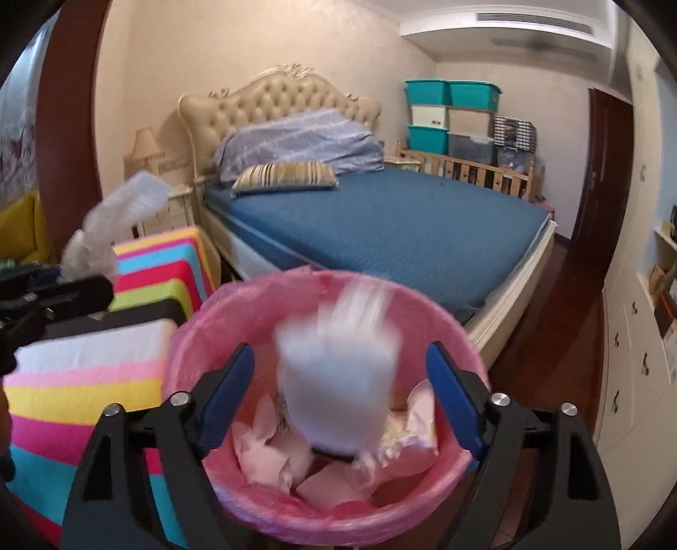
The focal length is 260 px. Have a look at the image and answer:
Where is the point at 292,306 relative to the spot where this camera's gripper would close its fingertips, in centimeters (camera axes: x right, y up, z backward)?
(-4.6, 1.1, -10.7)

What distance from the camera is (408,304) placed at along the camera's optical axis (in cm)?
23.3

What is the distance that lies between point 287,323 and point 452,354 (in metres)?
0.147

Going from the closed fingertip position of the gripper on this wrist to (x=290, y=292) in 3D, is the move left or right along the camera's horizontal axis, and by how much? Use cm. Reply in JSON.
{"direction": "left", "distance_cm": 4.7}

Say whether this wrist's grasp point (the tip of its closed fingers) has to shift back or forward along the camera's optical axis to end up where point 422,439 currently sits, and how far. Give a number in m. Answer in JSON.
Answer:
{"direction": "forward", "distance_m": 0.023}

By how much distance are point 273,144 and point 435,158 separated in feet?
6.625

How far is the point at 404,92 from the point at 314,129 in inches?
77.68

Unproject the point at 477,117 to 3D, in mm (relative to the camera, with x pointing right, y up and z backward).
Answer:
(1437, 1713, -2086)

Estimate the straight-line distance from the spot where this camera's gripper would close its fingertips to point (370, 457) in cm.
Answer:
10.7

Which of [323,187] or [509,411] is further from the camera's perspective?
[323,187]

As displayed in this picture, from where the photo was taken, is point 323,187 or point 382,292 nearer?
point 382,292

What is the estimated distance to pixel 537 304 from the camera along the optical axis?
142.3 centimetres

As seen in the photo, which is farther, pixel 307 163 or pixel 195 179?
pixel 195 179

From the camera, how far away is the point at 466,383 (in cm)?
8.0

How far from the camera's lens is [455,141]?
2.412 metres

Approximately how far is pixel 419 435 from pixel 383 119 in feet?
10.416

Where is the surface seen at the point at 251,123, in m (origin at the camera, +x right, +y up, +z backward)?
(-0.706, 1.230, -1.702)

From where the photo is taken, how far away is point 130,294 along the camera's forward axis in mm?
259

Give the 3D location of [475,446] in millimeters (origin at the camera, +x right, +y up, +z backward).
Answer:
(42, -51, -60)

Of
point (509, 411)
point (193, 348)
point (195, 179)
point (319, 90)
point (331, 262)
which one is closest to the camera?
point (509, 411)

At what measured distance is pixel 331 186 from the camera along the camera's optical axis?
124.1cm

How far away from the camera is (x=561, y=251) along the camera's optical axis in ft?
7.278

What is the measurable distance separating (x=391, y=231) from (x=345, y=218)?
0.575 feet

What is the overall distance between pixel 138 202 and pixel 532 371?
1.443 meters

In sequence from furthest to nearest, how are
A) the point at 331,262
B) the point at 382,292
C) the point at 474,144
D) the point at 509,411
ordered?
the point at 474,144
the point at 331,262
the point at 382,292
the point at 509,411

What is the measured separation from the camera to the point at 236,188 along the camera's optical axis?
1.174 meters

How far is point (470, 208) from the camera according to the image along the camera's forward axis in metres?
1.046
